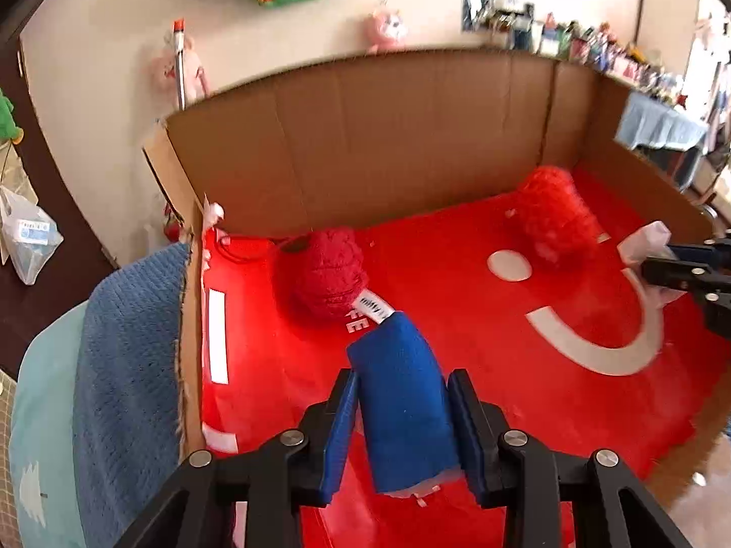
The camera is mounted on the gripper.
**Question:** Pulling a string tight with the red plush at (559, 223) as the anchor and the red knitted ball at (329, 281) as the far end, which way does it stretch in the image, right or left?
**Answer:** Left.

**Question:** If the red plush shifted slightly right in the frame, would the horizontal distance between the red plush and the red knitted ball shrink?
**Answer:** No.

